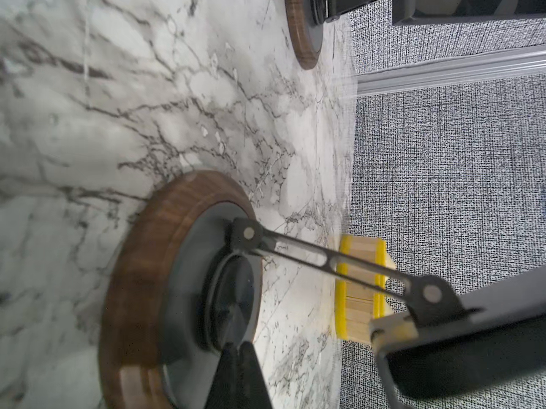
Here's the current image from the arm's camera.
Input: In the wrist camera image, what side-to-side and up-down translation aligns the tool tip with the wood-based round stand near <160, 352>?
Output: 20 millimetres to the left and 17 millimetres up to line up with the wood-based round stand near <160, 352>.
